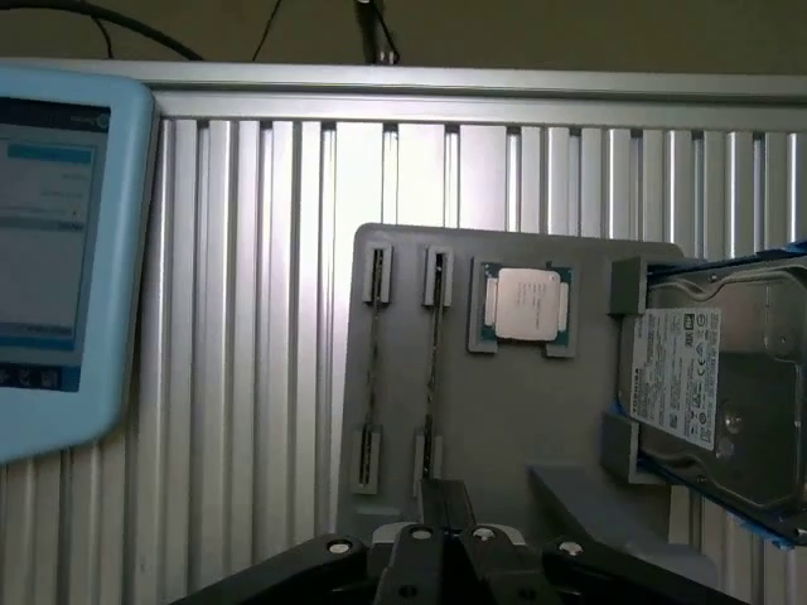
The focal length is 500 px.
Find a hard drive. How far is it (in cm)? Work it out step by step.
Position in the image: (713, 364)
Opposite edges: (713, 265), (713, 499)
Span in pixels = 499 - 265 = 234 px
Physical span ≈ 10.3 cm
Distance = focal length * physical span / span in pixels = 500 * 10.3 / 234 = 22.0 cm
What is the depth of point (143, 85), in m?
0.287
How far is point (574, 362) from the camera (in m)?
0.308
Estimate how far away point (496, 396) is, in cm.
30.7
